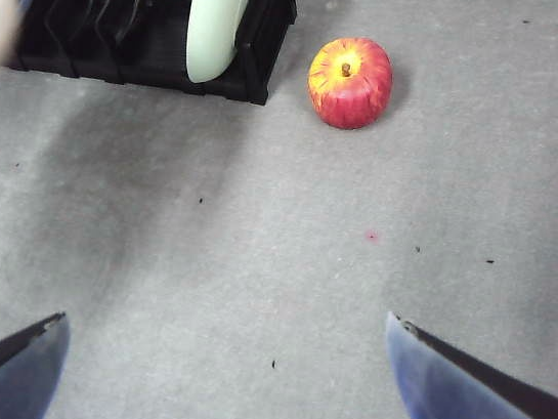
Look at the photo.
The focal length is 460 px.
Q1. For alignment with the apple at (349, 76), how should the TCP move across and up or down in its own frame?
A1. right: 9.2 cm, up: 5.7 cm

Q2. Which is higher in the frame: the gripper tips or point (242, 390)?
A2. the gripper tips

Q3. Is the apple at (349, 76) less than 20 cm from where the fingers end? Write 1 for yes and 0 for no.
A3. 0

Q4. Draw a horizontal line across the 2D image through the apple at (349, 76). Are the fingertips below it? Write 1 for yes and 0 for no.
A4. 1

